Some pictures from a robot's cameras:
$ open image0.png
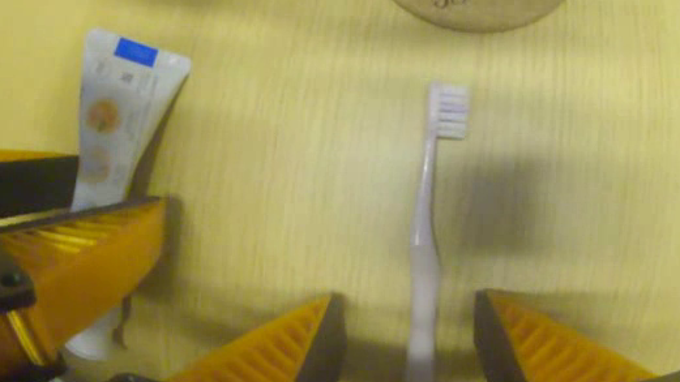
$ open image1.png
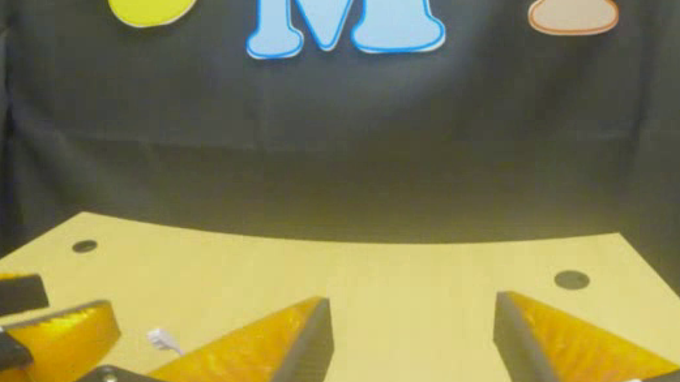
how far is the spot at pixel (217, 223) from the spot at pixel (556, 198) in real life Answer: The actual distance between the spot at pixel (556, 198) and the spot at pixel (217, 223) is close to 67.3 cm.
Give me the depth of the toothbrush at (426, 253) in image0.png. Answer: The range from the camera to the toothbrush at (426, 253) in image0.png is 15.8 cm.
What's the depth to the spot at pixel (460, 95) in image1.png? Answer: The spot at pixel (460, 95) in image1.png is at a depth of 61.3 cm.
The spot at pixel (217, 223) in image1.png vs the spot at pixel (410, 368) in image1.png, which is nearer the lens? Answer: In the comparison between the spot at pixel (217, 223) in image1.png and the spot at pixel (410, 368) in image1.png, the closer to the camera is the spot at pixel (410, 368) in image1.png.
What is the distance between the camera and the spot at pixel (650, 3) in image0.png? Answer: The spot at pixel (650, 3) in image0.png has a depth from the camera of 13.2 cm.
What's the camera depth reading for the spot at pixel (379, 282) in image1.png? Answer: From where the picture was taken, the spot at pixel (379, 282) in image1.png is about 63.2 cm away.
